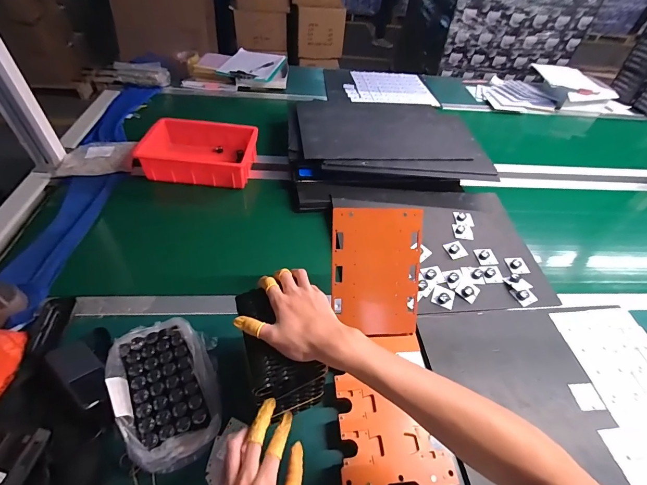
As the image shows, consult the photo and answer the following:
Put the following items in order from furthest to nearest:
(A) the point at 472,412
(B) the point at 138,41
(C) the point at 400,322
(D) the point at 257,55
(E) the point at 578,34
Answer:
(B) the point at 138,41, (E) the point at 578,34, (D) the point at 257,55, (C) the point at 400,322, (A) the point at 472,412

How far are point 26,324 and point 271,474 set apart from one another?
53.2 cm

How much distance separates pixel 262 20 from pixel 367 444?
2.501m

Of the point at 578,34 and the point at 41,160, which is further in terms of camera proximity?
the point at 578,34

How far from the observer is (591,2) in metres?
1.800

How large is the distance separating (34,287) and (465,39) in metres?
2.334

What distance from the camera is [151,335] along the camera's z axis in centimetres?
57.2

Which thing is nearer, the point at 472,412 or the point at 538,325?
the point at 472,412

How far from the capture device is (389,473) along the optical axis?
1.541 ft

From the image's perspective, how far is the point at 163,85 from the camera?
1212 millimetres

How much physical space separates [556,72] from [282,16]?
167.8cm

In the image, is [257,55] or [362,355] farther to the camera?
[257,55]

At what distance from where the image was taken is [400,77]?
147.6cm

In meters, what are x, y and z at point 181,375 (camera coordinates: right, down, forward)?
(-0.234, 0.220, 0.537)

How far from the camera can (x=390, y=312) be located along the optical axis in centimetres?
59.1

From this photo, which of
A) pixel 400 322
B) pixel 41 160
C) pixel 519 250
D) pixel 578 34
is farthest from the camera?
pixel 578 34

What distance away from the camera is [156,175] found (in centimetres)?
87.2

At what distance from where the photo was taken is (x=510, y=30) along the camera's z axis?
1.924 metres

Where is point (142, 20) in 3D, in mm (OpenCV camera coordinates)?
(-1215, -1499, 2192)

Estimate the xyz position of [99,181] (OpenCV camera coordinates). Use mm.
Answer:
(-575, -157, 836)

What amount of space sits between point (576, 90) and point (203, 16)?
7.364ft

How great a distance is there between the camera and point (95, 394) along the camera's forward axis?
50.1 centimetres

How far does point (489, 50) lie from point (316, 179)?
1887mm
